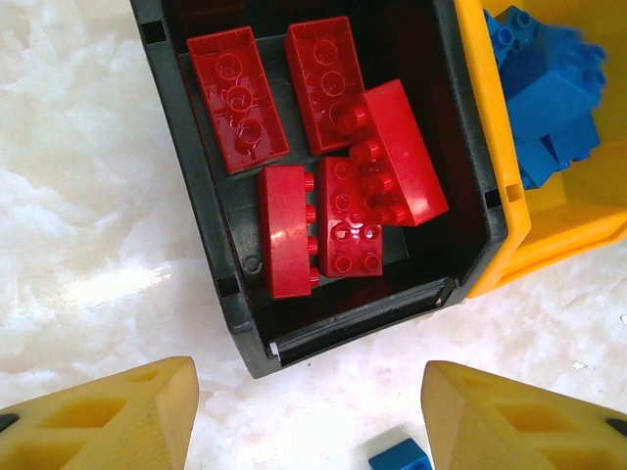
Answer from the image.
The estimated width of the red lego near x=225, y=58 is 3.1 cm.
